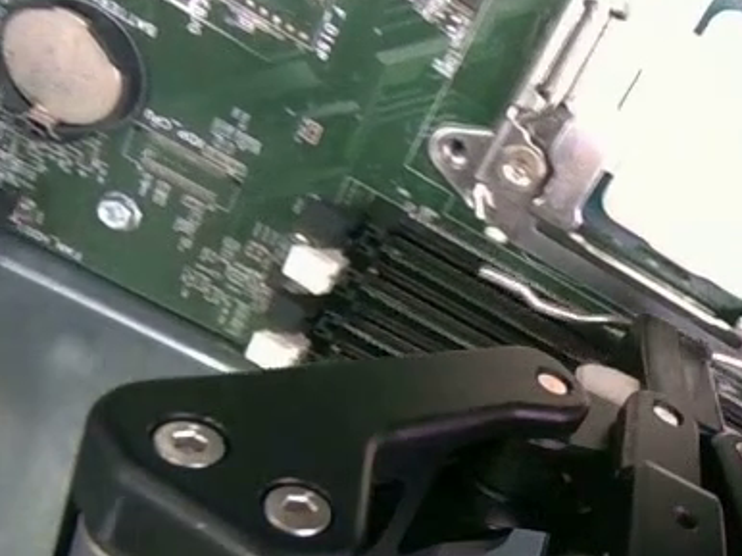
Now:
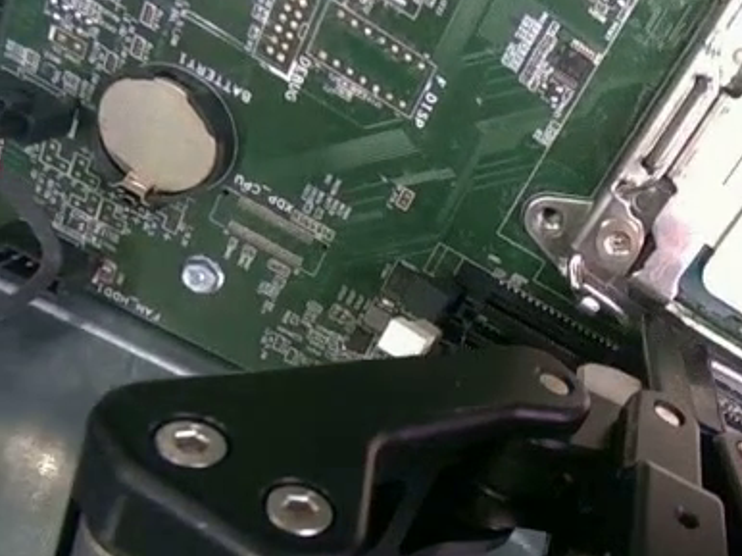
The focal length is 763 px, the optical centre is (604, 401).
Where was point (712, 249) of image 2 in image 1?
[610, 174]
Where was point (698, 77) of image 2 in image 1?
[588, 2]
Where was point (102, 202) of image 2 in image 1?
[16, 139]
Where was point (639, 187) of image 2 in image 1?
[537, 115]
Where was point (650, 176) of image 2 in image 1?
[547, 102]
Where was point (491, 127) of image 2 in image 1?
[391, 58]
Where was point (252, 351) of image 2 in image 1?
[173, 289]
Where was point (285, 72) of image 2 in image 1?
[186, 4]
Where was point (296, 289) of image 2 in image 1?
[212, 225]
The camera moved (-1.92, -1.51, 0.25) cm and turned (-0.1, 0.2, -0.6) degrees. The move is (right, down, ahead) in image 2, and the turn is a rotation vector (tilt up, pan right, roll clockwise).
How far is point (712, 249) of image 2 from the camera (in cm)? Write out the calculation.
Match in image 1: (610, 174)
Lens distortion: small
Corrected for the turn = (610, 174) rotated by (0.1, -0.2, 0.6) degrees = (610, 173)
Shift in x = 610 - 712 = -102 px
Pixels from centre = 610 - 604 = 6 px
Depth = (focal length × move right - pixels from centre × move ahead) / shift = (763 × (-1.92) - 6 × 0.25) / (-102) = (-1464.96 - 1.5) / (-102) = -1466.46 / (-102) = 14.4 cm
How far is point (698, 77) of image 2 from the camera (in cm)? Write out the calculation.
Match in image 1: (588, 2)
Lens distortion: small
Corrected for the turn = (588, 2) rotated by (0.1, -0.2, 0.6) degrees = (590, 0)
Shift in x = 590 - 698 = -108 px
Pixels from centre = 590 - 604 = -14 px
Depth = (focal length × move right - pixels from centre × move ahead) / shift = (763 × (-1.92) - (-14) × 0.25) / (-108) = (-1464.96 - (-3.5)) / (-108) = -1461.46 / (-108) = 13.5 cm
